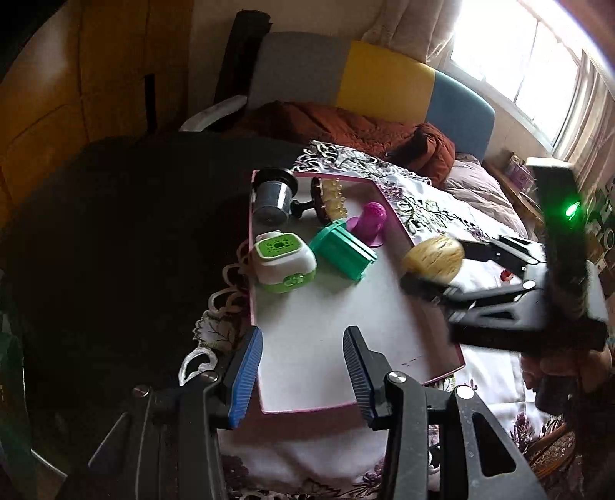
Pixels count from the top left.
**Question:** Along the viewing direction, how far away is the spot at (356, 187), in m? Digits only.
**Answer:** 0.35

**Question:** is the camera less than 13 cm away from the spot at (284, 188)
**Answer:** No.

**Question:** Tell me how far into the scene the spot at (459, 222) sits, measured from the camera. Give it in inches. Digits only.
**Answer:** 16

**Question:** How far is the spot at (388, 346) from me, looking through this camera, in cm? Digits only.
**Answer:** 21

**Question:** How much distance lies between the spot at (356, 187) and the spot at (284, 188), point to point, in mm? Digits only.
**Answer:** 138

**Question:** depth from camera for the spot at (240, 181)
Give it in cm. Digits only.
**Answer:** 34

